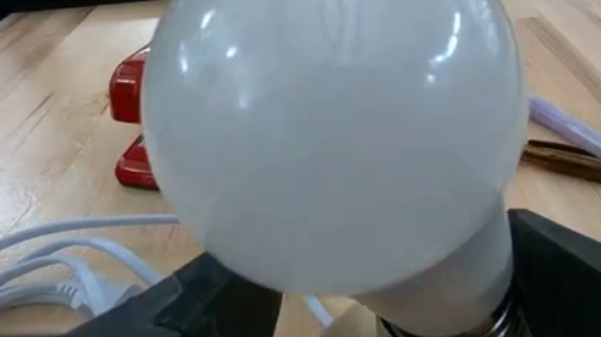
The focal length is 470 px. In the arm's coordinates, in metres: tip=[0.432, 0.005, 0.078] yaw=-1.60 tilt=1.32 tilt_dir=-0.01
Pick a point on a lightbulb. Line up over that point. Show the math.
Lightbulb: pixel (339, 102)
Where the gripper would land: below the image
Error right in the image ≈ -0.009 m
Error up in the image ≈ -0.031 m (measured in the arm's xy plane; from this camera angle, the point appears above the landing spot)
Image right, in the arm's axes = (cos(yaw), sin(yaw)) = (cos(-1.60), sin(-1.60)) = (-0.029, -1.000)
Image up, in the arm's axes = (-sin(yaw), cos(yaw)) = (1.000, -0.029)
Move = error right × image right + error up × image up = -0.009 × (-0.029, -1.000) + (-0.031) × (1.000, -0.029) = (-0.031, 0.010) m
Target = tip + move = (0.432, 0.005) + (-0.031, 0.010) = (0.401, 0.015) m
Length of the move = √((-0.031)² + 0.010²) = 0.033 m
Lined up before moving (within 0.02 m)? 0.033 ≥ 0.02, so no
